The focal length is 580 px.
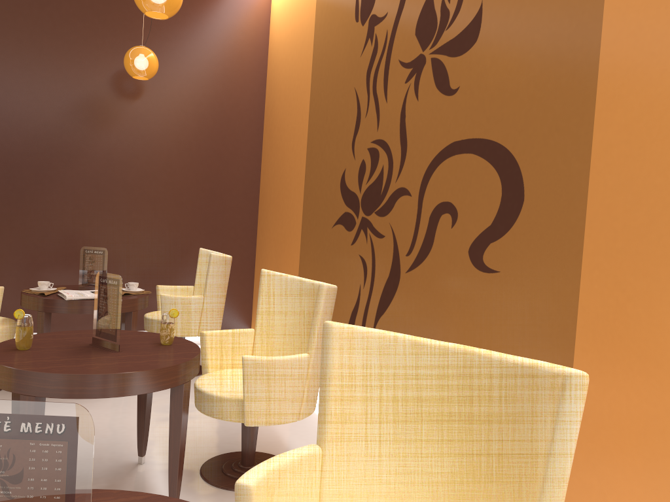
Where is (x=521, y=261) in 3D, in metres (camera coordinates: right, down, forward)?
(0.74, 0.04, 2.29)

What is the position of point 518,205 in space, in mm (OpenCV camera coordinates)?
(735, -182, 2323)

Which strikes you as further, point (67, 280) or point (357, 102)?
point (67, 280)

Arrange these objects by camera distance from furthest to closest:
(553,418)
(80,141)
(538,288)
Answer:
(80,141)
(538,288)
(553,418)

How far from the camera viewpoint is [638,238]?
1.79 m

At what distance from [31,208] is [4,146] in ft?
1.97

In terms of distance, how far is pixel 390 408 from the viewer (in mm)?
1646

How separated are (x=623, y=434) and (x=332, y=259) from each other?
260 centimetres

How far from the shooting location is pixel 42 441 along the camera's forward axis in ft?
2.69

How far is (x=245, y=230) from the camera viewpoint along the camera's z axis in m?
6.24

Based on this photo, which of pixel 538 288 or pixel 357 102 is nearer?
pixel 538 288

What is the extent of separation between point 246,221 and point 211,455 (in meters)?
3.41

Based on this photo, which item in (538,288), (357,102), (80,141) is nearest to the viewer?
(538,288)

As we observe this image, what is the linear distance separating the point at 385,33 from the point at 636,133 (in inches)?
81.9

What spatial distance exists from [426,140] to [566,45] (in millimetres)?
996

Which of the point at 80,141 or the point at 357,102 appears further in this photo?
the point at 80,141

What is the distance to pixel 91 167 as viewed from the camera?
5.59 metres

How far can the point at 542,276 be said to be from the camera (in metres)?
2.17

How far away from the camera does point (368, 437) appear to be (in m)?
1.64

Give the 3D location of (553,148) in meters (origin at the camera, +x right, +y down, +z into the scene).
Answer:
(0.81, -0.38, 2.16)

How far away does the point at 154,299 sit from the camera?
5.92 m

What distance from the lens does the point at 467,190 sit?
2656 mm

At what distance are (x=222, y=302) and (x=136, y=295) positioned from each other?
0.72m
